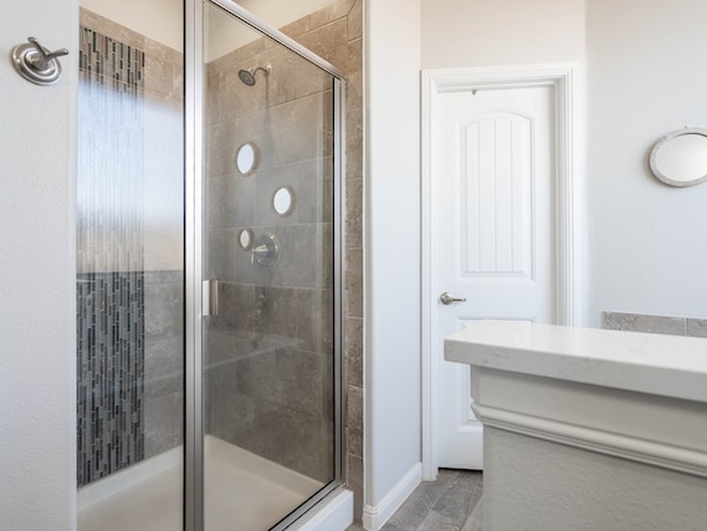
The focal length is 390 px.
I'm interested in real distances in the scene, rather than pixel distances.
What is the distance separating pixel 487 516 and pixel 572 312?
5.49 feet

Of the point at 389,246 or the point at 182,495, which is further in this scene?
the point at 389,246

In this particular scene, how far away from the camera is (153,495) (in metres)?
1.26

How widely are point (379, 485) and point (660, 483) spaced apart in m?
1.49

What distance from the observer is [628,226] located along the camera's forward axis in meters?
1.92

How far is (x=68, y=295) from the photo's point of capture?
2.71ft

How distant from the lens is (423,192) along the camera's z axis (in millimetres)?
2098

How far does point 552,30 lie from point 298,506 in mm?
2569

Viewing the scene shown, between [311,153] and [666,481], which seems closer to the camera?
[666,481]

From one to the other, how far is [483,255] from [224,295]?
142 cm

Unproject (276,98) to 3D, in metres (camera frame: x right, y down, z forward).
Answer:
(-0.31, -0.68, 1.60)

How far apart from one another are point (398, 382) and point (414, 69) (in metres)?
1.62

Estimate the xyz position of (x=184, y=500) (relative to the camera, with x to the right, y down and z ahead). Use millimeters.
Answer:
(-529, 736, 1227)

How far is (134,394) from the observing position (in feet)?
3.90

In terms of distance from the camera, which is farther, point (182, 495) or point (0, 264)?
point (182, 495)

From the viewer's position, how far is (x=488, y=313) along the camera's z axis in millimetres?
2144

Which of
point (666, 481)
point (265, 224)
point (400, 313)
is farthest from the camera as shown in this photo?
point (400, 313)

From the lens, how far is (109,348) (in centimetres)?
113

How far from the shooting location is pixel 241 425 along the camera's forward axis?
1514 millimetres

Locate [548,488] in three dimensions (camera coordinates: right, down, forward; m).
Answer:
(0.27, 0.30, 0.53)

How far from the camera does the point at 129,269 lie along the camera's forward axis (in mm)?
1178

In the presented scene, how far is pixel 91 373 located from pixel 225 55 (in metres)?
1.10

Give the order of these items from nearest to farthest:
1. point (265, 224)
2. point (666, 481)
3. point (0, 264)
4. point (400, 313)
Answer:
point (666, 481), point (0, 264), point (265, 224), point (400, 313)
